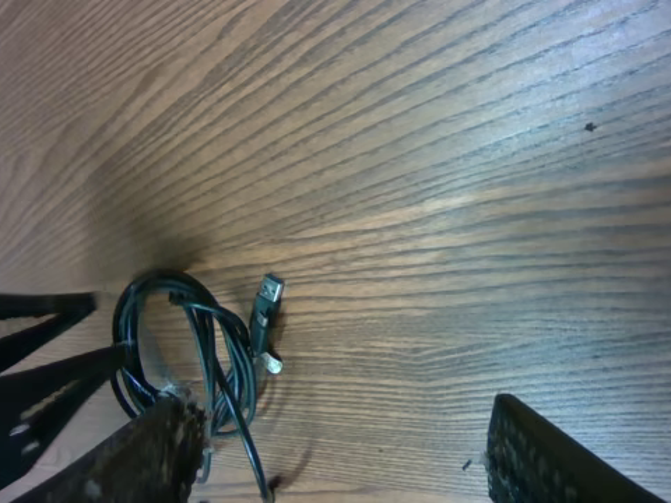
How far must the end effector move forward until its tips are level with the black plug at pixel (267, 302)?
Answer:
166 millimetres.
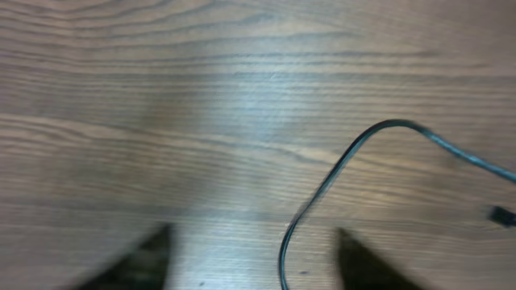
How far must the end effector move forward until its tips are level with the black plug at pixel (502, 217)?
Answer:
187 millimetres.
